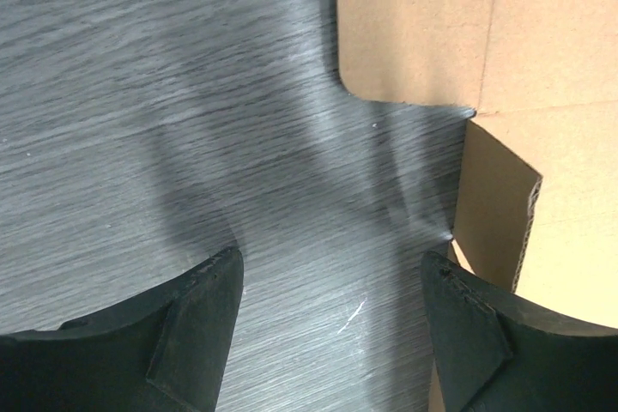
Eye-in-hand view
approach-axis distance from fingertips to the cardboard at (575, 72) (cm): 5.6
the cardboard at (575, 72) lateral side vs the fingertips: right
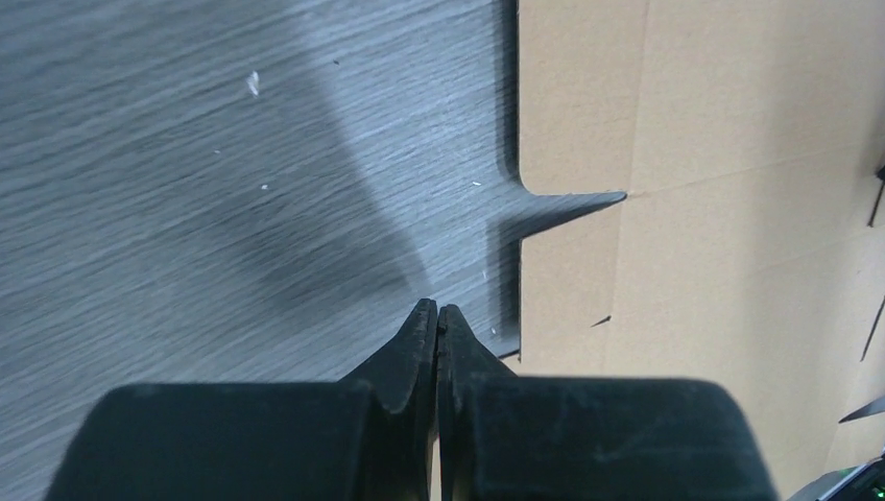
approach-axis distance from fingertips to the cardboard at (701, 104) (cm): 8.3
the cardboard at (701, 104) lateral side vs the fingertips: right
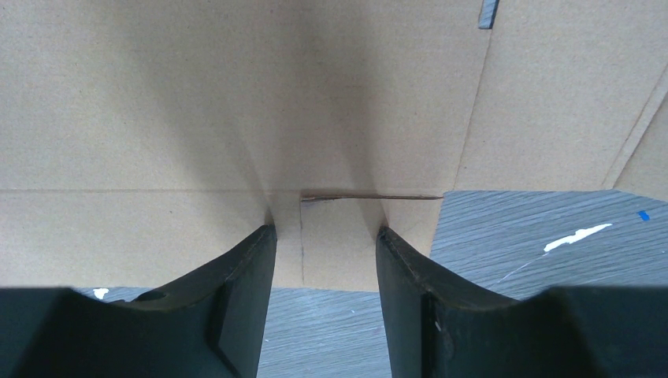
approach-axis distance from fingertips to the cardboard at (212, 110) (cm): 1.3
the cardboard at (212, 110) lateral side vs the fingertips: left
